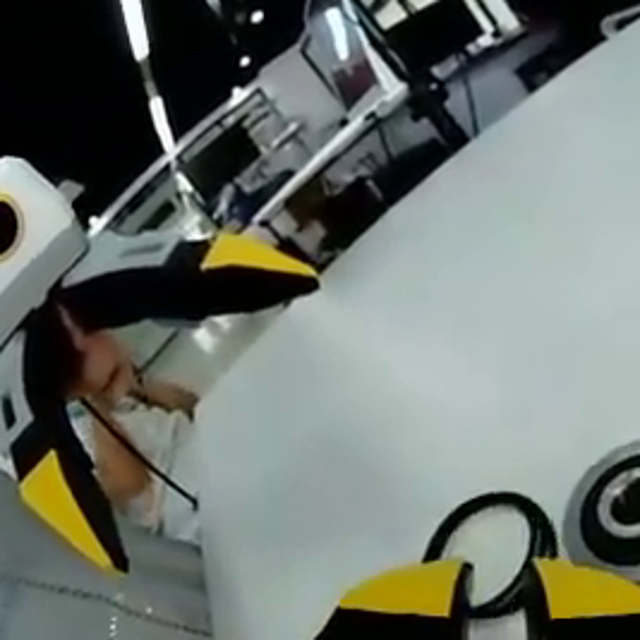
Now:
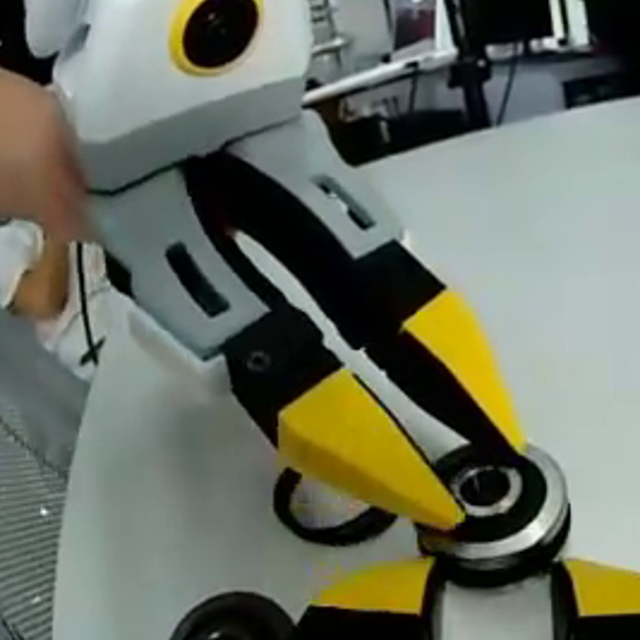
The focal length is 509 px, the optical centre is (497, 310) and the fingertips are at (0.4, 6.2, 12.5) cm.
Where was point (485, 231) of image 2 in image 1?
[490, 250]
